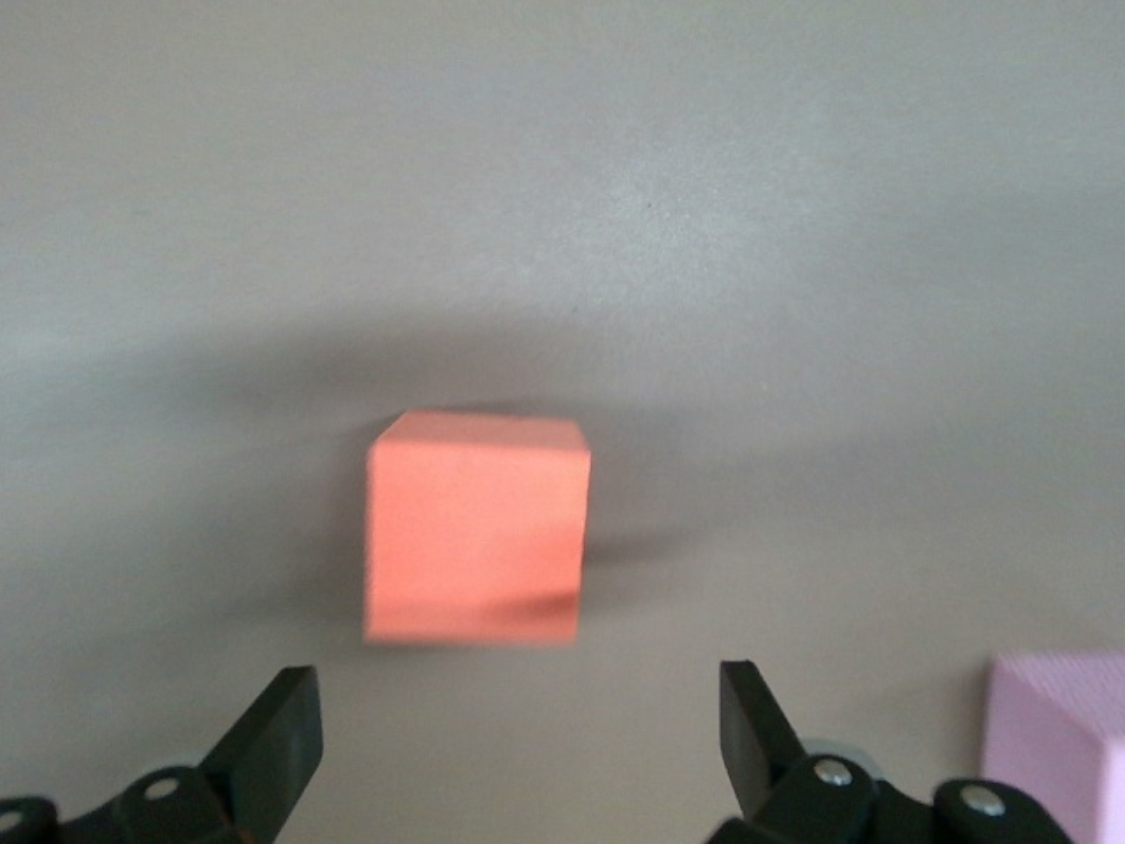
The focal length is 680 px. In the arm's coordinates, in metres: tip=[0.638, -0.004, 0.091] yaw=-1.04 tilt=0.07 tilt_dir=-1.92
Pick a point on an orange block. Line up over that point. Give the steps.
Orange block: at (475, 493)
Going straight down, the gripper lands at: (523, 598)
Gap right in the picture: about -0.013 m
Gap up in the picture: about 0.035 m
Picture right, in the arm's axes = (cos(yaw), sin(yaw)) = (cos(-1.04), sin(-1.04)) = (0.506, -0.862)
Picture up, in the arm's axes = (-sin(yaw), cos(yaw)) = (0.862, 0.506)
Move = gap right * picture right + gap up * picture up = -0.013 * (0.506, -0.862) + 0.035 * (0.862, 0.506) = (0.024, 0.029) m
Target = tip + move = (0.638, -0.004) + (0.024, 0.029) = (0.662, 0.025) m
Length of the move = sqrt(0.024^2 + 0.029^2) = 0.038 m
Lined up already (within 0.02 m)? 0.038 >= 0.02, so no
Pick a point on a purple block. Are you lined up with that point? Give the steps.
Purple block: at (1057, 704)
Going straight down, the gripper lands at: (523, 598)
Gap right in the picture: about 0.198 m
Gap up in the picture: about -0.060 m
Picture right, in the arm's axes = (cos(yaw), sin(yaw)) = (cos(-1.04), sin(-1.04)) = (0.506, -0.862)
Picture up, in the arm's axes = (-sin(yaw), cos(yaw)) = (0.862, 0.506)
Move = gap right * picture right + gap up * picture up = 0.198 * (0.506, -0.862) + (-0.060) * (0.862, 0.506) = (0.048, -0.201) m
Target = tip + move = (0.638, -0.004) + (0.048, -0.201) = (0.686, -0.205) m
Length of the move = sqrt(0.048^2 + (-0.201)^2) = 0.207 m
Lined up (within 0.02 m)? 0.207 >= 0.02, so no
